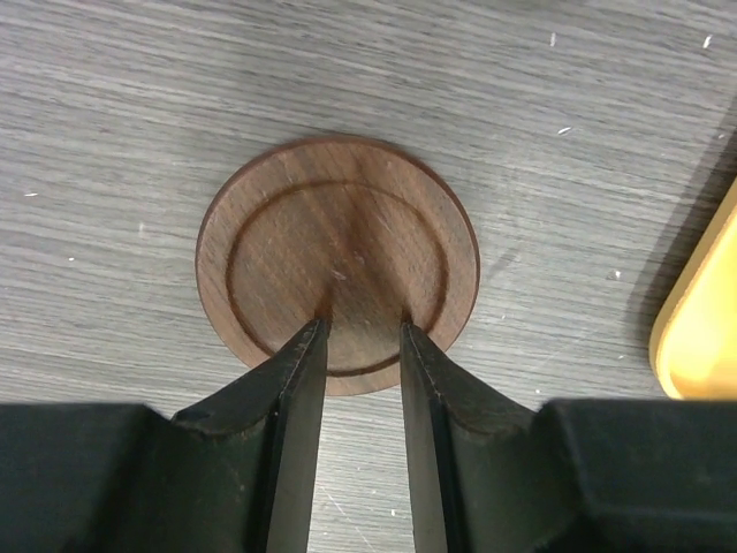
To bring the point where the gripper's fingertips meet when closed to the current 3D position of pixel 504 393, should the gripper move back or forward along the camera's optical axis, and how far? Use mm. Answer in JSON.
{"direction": "forward", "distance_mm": 24}

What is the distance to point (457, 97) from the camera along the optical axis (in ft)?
0.416

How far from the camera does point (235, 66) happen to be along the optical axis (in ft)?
0.398

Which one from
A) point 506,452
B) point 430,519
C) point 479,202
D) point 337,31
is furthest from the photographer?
point 479,202

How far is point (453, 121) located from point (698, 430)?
11.1 cm

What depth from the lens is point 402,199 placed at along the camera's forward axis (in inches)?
5.21

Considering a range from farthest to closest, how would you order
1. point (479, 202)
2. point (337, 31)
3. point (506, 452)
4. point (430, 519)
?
point (479, 202) → point (337, 31) → point (430, 519) → point (506, 452)

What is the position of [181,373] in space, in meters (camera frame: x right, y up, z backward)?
(-0.068, -0.035, -0.164)

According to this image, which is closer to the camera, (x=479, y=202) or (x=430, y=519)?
(x=430, y=519)

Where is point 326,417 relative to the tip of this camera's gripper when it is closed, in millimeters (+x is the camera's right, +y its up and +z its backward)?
(-14, -37, -25)

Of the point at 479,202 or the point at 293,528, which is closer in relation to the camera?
the point at 293,528

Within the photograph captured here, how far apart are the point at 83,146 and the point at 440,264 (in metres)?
0.111

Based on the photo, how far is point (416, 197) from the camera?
0.433 feet

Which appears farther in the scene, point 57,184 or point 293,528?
point 57,184

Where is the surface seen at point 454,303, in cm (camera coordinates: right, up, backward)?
(2.8, -0.8, -14.7)

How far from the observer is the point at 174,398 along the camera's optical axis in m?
0.169

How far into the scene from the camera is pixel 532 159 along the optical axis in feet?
0.442

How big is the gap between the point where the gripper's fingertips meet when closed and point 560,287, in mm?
69

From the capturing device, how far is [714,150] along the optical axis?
13.5 centimetres

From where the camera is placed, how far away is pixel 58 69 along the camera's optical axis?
0.395 feet

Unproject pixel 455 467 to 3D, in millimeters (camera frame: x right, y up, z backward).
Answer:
(12, -26, -61)

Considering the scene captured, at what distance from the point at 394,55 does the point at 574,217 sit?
7.4 cm

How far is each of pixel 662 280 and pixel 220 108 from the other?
153mm

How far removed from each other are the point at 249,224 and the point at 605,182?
4.31 inches

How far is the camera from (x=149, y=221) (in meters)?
0.139

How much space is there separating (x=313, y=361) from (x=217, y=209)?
0.054 m

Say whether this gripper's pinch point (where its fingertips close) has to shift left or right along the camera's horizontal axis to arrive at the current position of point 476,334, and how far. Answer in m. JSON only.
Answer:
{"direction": "right", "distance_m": 0.041}
